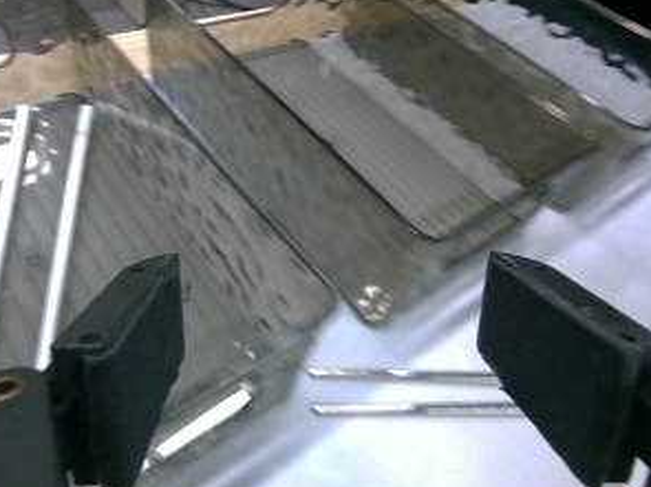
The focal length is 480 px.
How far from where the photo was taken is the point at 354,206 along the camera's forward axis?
22.2 cm

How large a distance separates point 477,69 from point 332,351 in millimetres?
205

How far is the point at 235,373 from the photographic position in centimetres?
14.5

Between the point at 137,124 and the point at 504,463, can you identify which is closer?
the point at 504,463

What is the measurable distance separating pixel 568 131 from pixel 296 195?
6.44 inches

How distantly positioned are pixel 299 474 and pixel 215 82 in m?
0.214

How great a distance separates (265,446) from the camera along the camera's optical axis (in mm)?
205

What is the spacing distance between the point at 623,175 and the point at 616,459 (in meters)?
0.391

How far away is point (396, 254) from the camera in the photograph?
0.214 m

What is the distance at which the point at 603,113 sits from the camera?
1.001ft

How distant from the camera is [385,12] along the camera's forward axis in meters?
0.354

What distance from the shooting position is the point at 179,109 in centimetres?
32.9

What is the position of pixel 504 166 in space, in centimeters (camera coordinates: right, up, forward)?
(11.8, 5.1, 32.7)

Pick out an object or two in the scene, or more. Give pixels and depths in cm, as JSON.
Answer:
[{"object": "bin wall", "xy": [248, 230], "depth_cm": 20.0}, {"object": "binned sticks", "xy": [65, 230], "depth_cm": 24.4}]

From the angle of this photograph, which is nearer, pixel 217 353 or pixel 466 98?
pixel 217 353

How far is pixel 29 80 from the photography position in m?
0.296

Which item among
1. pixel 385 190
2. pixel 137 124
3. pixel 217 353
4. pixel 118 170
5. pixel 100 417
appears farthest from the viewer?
pixel 385 190

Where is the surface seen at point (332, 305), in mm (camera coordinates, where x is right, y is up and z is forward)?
(2, -22, 168)
